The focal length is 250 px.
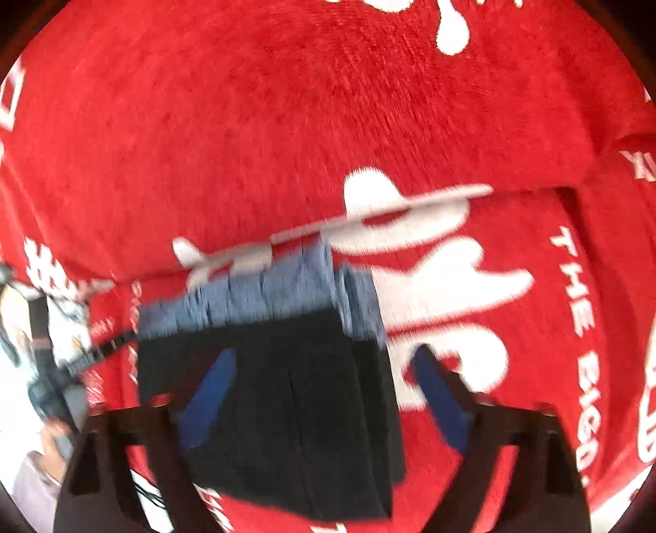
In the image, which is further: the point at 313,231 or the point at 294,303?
the point at 313,231

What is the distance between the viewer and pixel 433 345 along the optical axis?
0.19m

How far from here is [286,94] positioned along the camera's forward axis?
13.2 centimetres

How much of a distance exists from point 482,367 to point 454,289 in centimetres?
7.0

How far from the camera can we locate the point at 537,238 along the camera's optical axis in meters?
0.17

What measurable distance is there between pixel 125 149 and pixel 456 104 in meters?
0.26

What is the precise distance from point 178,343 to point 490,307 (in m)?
0.27

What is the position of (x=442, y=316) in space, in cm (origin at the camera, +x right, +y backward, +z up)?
(9.6, -19.0, -3.4)

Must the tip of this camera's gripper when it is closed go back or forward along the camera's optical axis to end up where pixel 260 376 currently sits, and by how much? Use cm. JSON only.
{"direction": "forward", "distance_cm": 3.0}

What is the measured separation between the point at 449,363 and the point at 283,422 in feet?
0.44

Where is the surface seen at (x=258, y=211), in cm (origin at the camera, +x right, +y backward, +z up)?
(-5.9, -21.3, 5.6)

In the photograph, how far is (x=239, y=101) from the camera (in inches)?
5.25

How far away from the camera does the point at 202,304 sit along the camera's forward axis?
185 mm

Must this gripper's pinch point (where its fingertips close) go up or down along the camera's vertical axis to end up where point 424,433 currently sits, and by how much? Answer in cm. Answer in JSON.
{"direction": "down", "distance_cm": 9.4}

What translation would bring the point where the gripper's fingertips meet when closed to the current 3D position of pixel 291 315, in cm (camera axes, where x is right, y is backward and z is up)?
(-2.3, -3.1, 1.0)

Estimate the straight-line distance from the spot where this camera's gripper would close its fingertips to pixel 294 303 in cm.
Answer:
3.8

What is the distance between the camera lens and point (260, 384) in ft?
0.52

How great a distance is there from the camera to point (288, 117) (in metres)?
0.15

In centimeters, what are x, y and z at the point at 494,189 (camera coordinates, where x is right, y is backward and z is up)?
(15.0, -17.7, 7.6)

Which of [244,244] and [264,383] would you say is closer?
[264,383]

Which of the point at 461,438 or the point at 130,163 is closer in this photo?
the point at 461,438

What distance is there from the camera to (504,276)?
0.581 feet

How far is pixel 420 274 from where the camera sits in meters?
0.20

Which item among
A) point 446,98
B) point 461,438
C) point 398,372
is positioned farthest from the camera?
point 398,372

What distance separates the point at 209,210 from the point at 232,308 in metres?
0.10

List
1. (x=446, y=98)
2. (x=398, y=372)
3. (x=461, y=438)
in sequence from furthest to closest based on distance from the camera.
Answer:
(x=398, y=372) > (x=446, y=98) > (x=461, y=438)

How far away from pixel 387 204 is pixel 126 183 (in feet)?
0.81
